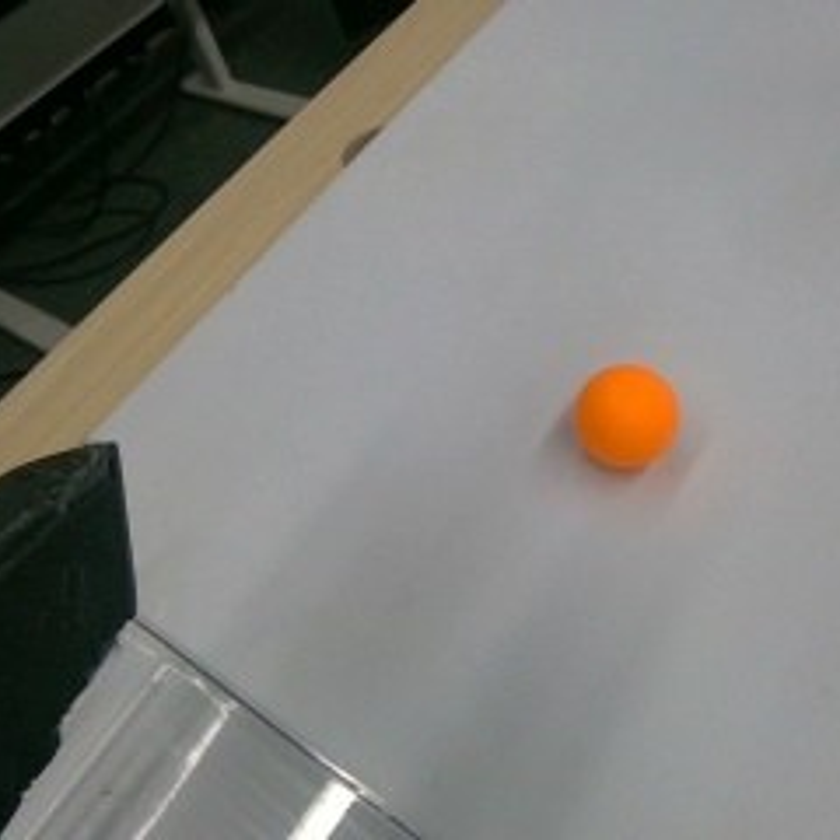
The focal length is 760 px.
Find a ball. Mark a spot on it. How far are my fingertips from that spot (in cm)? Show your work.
Where the fingertips would meet: pixel (498, 470), depth: about 11.4 cm
Ball: pixel (628, 418), depth: about 28.4 cm
Forward = object depth - fingertip depth = 28.4 - 11.4 = 17.0 cm
Right of the fingertips: about 6.3 cm
Down from the fingertips: about -0.8 cm
Distance = sqrt(forward^2 + right^2 + down^2) = sqrt(17.0^2 + 6.3^2 + (-0.8)^2) = 18.1 cm
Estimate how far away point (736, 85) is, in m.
0.432
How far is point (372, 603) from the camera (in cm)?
30.3
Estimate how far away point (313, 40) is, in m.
1.999
